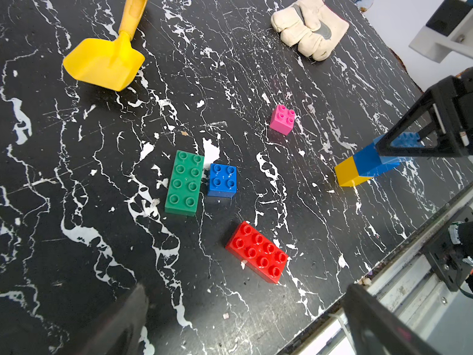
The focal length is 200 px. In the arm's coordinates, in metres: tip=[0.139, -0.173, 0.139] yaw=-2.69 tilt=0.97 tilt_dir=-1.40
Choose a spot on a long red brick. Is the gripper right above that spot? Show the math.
Long red brick: pixel (257, 250)
Going straight down, the gripper lands at: (198, 289)
Gap right in the picture ~ 0.055 m
Gap up in the picture ~ 0.034 m
Picture right, in the arm's axes = (cos(yaw), sin(yaw)) = (cos(-2.69), sin(-2.69)) = (-0.900, -0.436)
Picture up, in the arm's axes = (-sin(yaw), cos(yaw)) = (0.436, -0.900)
Move = gap right * picture right + gap up * picture up = 0.055 * (-0.900, -0.436) + 0.034 * (0.436, -0.900) = (-0.035, -0.055) m
Goal = tip + move = (0.139, -0.173) + (-0.035, -0.055) = (0.104, -0.228) m
Distance to move = sqrt((-0.035)**2 + (-0.055)**2) = 0.065 m
Lined up (within 0.02 m)? 0.065 >= 0.02, so no
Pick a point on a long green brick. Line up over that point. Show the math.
Long green brick: pixel (184, 183)
Going straight down, the gripper lands at: (198, 289)
Gap right in the picture ~ -0.027 m
Gap up in the picture ~ 0.095 m
Picture right, in the arm's axes = (cos(yaw), sin(yaw)) = (cos(-2.69), sin(-2.69)) = (-0.900, -0.436)
Picture up, in the arm's axes = (-sin(yaw), cos(yaw)) = (0.436, -0.900)
Move = gap right * picture right + gap up * picture up = -0.027 * (-0.900, -0.436) + 0.095 * (0.436, -0.900) = (0.066, -0.074) m
Goal = tip + move = (0.139, -0.173) + (0.066, -0.074) = (0.205, -0.247) m
Distance to move = sqrt(0.066**2 + (-0.074)**2) = 0.099 m
Already lined up (within 0.02 m)? 0.099 >= 0.02, so no
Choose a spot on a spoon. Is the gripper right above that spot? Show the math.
Spoon: pixel (105, 62)
Going straight down, the gripper lands at: (198, 289)
Gap right in the picture ~ -0.137 m
Gap up in the picture ~ 0.233 m
Picture right, in the arm's axes = (cos(yaw), sin(yaw)) = (cos(-2.69), sin(-2.69)) = (-0.900, -0.436)
Picture up, in the arm's axes = (-sin(yaw), cos(yaw)) = (0.436, -0.900)
Move = gap right * picture right + gap up * picture up = -0.137 * (-0.900, -0.436) + 0.233 * (0.436, -0.900) = (0.225, -0.150) m
Goal = tip + move = (0.139, -0.173) + (0.225, -0.150) = (0.364, -0.323) m
Distance to move = sqrt(0.225**2 + (-0.150)**2) = 0.270 m
Lined up (within 0.02 m)? 0.270 >= 0.02, so no
